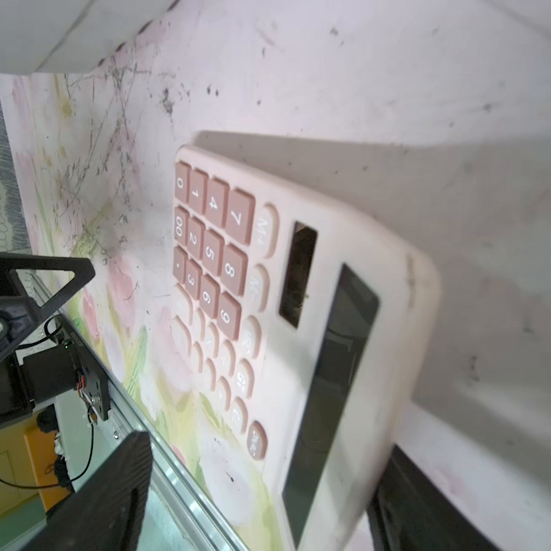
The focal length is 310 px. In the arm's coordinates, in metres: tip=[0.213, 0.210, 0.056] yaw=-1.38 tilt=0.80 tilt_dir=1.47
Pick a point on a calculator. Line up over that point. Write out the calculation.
Calculator: pixel (306, 293)
Going straight down, the gripper lands at: (289, 415)
Gap right in the picture ≈ 0.003 m
Gap up in the picture ≈ 0.042 m
Picture right, in the arm's axes = (cos(yaw), sin(yaw)) = (cos(-1.38), sin(-1.38)) = (0.190, -0.982)
Picture up, in the arm's axes = (-sin(yaw), cos(yaw)) = (0.982, 0.190)
Move = gap right · picture right + gap up · picture up = 0.003 · (0.190, -0.982) + 0.042 · (0.982, 0.190) = (0.042, 0.005) m
Target = tip + move = (0.213, 0.210) + (0.042, 0.005) = (0.255, 0.215) m
Distance to move = √(0.042² + 0.005²) = 0.042 m
Lined up to begin with (within 0.02 m)? 0.042 ≥ 0.02, so no
